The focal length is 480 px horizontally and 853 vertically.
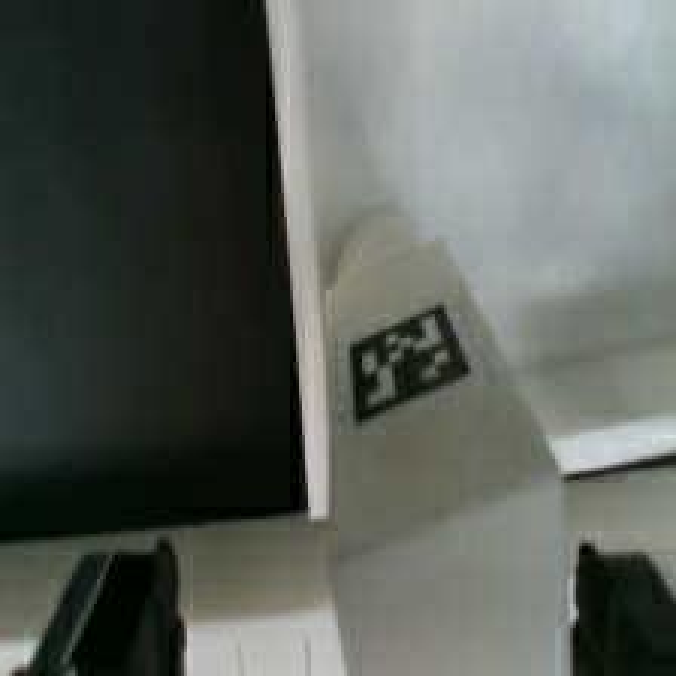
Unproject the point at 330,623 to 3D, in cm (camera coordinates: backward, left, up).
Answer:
(-14.9, 0.4, -5.1)

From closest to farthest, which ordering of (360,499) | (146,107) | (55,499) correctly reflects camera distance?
(360,499)
(146,107)
(55,499)

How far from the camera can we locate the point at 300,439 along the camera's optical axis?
162 millimetres

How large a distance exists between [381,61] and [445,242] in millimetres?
37

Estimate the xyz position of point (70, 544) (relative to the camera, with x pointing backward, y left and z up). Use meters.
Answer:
(-0.165, 0.094, -0.041)

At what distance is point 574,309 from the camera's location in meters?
0.156

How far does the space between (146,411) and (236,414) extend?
0.030 meters

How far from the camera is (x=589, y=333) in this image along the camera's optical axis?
0.516 ft

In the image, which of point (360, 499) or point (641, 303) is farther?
point (641, 303)

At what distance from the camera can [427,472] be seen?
0.071 metres

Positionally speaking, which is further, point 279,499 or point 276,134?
point 279,499

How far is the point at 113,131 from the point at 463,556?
124 millimetres

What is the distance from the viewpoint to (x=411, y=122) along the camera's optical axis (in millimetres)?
142

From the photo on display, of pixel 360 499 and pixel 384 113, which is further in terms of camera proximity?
pixel 384 113

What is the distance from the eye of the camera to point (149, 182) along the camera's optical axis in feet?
0.472

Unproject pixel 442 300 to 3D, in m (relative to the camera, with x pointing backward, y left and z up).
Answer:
(-0.103, -0.021, 0.004)

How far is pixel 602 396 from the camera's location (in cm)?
14.2

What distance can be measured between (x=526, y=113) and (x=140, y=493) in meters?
0.143

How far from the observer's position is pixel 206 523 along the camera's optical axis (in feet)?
0.543

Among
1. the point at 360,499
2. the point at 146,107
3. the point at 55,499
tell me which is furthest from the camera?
the point at 55,499

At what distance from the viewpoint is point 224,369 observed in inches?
6.16

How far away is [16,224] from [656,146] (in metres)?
0.196

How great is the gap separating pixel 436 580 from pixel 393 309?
45 millimetres
